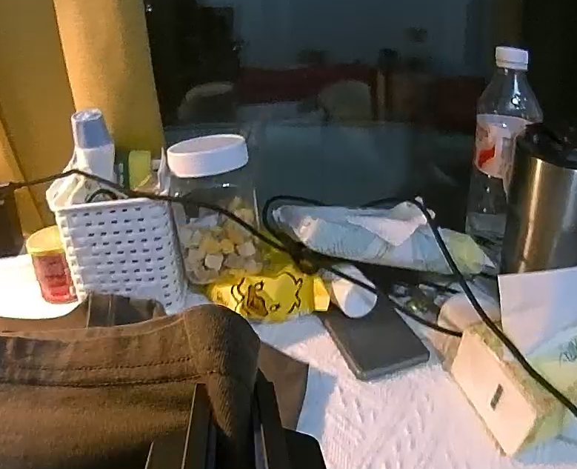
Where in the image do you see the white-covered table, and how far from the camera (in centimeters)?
(423, 444), 26.8 centimeters

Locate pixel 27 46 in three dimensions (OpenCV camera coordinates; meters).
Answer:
(-0.253, -0.197, 0.378)

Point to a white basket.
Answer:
(119, 244)

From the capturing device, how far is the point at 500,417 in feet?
0.852

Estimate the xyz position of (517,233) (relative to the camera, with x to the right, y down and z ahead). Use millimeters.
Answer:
(204, -4, 370)

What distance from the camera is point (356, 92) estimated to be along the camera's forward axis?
65.8 centimetres

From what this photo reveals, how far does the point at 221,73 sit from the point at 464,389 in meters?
0.492

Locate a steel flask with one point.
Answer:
(556, 199)

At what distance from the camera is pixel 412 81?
2.179 feet

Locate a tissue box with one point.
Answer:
[527,384]

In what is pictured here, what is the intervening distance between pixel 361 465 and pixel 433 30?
2.079 feet

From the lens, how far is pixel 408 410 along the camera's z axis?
0.966 feet

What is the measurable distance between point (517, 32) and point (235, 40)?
1.591 ft

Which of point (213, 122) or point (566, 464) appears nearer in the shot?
point (566, 464)

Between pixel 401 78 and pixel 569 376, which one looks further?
pixel 401 78

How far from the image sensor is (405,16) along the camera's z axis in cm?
62.5

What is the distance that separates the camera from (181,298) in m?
0.396

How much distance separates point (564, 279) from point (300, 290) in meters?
0.208

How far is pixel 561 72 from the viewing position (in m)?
0.656

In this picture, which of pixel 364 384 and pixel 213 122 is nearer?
pixel 364 384

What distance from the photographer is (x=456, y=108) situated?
0.687m
